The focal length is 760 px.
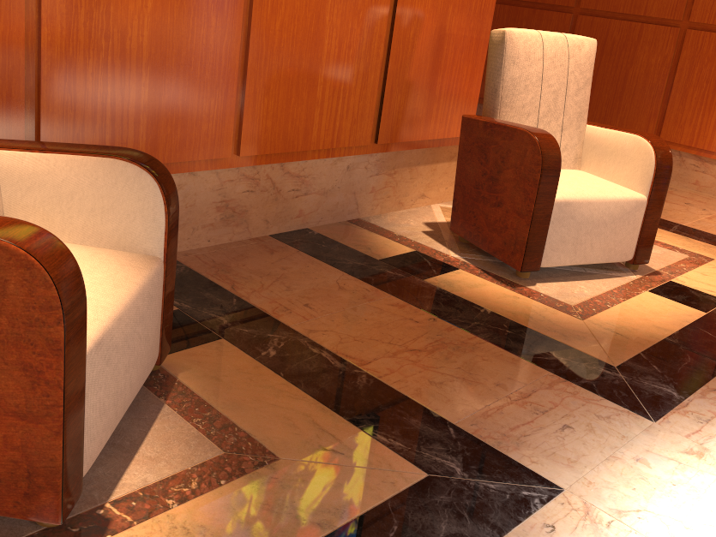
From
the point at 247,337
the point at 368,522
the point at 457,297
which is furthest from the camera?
the point at 457,297

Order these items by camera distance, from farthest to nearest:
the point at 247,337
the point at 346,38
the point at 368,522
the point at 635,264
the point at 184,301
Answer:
1. the point at 635,264
2. the point at 346,38
3. the point at 184,301
4. the point at 247,337
5. the point at 368,522

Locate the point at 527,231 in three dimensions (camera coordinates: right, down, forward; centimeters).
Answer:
(67, -15, 302)

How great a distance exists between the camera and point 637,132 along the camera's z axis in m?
3.33

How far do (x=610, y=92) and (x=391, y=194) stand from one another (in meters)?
2.55

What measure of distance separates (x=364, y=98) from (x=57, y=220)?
175cm

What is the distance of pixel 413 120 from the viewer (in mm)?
3616

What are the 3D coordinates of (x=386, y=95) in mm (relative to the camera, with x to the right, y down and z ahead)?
(129, -787, 3414)

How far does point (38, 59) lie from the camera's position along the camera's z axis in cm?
224

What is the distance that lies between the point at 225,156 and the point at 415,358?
111cm

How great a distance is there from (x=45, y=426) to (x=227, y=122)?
5.53 ft

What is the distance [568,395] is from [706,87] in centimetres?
358

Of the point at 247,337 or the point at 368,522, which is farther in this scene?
the point at 247,337

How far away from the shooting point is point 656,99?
5247mm

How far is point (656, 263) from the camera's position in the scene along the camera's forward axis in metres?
3.58

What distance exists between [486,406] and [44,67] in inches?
64.8

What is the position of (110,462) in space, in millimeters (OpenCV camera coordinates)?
(-547, 426, 1694)

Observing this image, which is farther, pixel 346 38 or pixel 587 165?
pixel 587 165

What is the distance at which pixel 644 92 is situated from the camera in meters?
5.30

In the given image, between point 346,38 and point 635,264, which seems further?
point 635,264

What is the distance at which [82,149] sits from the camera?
185 cm

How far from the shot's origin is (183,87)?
263cm

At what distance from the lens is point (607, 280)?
3263 millimetres
